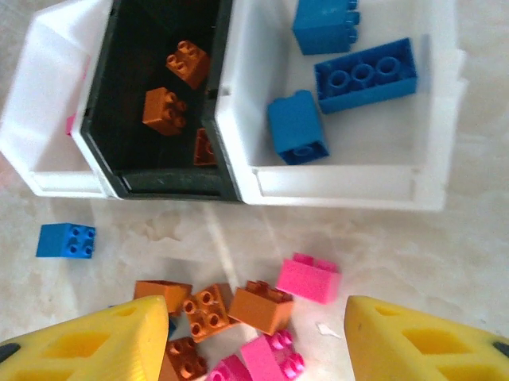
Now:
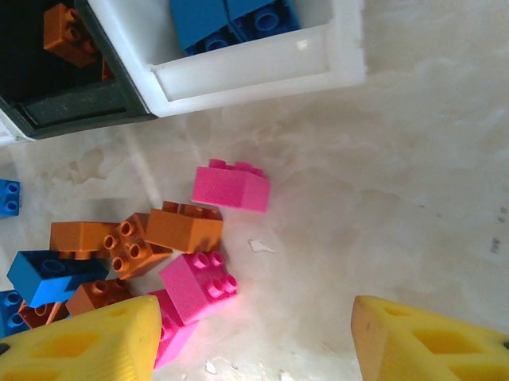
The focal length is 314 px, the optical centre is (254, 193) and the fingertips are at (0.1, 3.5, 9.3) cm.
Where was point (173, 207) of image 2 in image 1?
[257, 289]
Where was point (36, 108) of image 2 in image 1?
[135, 177]
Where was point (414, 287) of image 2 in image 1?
out of view
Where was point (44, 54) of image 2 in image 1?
[139, 124]
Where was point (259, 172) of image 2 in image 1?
[336, 269]
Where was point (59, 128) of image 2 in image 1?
[150, 196]
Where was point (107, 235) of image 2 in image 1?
[187, 300]
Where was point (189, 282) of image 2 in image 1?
[268, 361]
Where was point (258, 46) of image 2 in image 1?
[355, 170]
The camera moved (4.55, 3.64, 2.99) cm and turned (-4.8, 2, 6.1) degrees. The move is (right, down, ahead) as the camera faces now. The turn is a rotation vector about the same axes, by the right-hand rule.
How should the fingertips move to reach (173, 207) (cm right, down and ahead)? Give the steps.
In image 1: (257, 289)
Lens distortion: small
With the camera's turn undone = (257, 289) rotated by (4.8, -2, -6.1) degrees = (255, 261)
Parallax in x = 255 - 173 = 82 px
Pixels from centre = 255 - 254 = 1 px
Depth = (focal length × move right - pixels from centre × move ahead) / parallax = (314 × 4.55 - 1 × 2.99) / 82 = (1428.7 - 2.99) / 82 = 1425.71 / 82 = 17.4 cm
Right of the camera = (x - centre x) × depth / focal length = (173 - 254) × 17.4 / 314 = -4.5 cm
Down from the camera = (y - centre y) × depth / focal length = (207 - 193) × 17.4 / 314 = 0.8 cm
From the fingertips = (right, down, depth) - fingertips = (-4.5, 0.8, 17.4) - (0.1, 3.5, 9.3) = (-4.6, -2.7, 8.1) cm
Is that point where the fingertips would close? no
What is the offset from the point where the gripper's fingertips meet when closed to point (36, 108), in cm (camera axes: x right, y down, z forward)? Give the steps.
In image 1: (135, 177)
Lens distortion: small
With the camera's turn undone = (135, 177) rotated by (4.8, -2, -6.1) degrees = (119, 164)
Parallax in x = 119 - 36 = 83 px
Pixels from centre = 119 - 254 = -135 px
Depth = (focal length × move right - pixels from centre × move ahead) / parallax = (314 × 4.55 - (-135) × 2.99) / 83 = (1428.7 - (-403.65)) / 83 = 1832.35 / 83 = 22.1 cm
Right of the camera ≈ -15.6 cm
Down from the camera ≈ -6.1 cm
From the fingertips = (right, down, depth) - fingertips = (-15.6, -6.1, 22.1) - (0.1, 3.5, 9.3) = (-15.7, -9.6, 12.8) cm
Is that point where the fingertips would close? no
